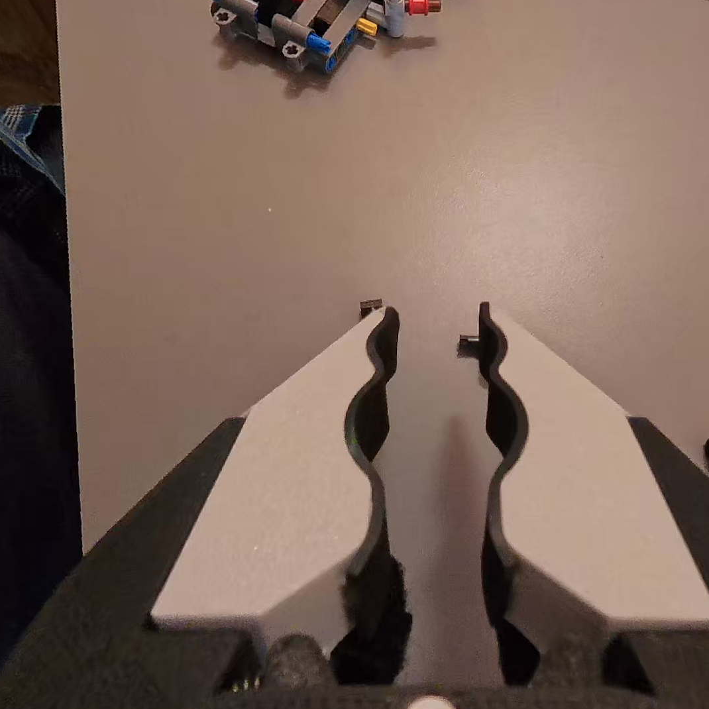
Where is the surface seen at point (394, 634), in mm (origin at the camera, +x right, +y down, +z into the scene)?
(15, 89, 167)

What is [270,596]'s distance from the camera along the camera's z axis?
6.7cm

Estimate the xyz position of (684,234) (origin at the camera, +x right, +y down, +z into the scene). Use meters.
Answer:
(0.129, -0.046, 0.189)

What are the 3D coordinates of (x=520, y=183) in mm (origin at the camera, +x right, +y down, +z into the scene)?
(68, -68, 205)

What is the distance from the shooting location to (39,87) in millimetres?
709

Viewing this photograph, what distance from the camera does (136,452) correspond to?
19.7 centimetres

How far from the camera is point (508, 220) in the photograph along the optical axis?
201 mm

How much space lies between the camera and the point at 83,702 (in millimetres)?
60

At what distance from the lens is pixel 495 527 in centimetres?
7.1

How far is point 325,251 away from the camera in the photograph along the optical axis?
8.24 inches

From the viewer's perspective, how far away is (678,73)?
0.21m

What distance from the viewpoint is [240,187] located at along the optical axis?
222 millimetres

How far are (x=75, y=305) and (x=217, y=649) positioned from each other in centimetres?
18.4
